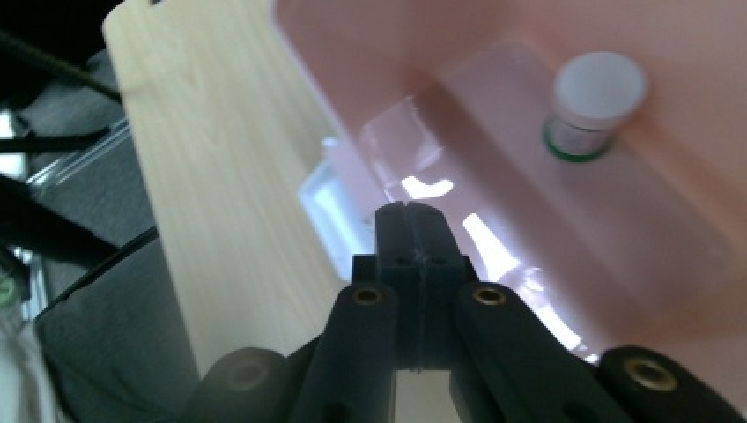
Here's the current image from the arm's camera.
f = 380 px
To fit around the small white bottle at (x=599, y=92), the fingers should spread 0.040 meters.
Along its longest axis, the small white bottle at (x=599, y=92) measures 0.063 meters.
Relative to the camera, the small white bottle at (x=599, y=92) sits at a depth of 0.191 meters.
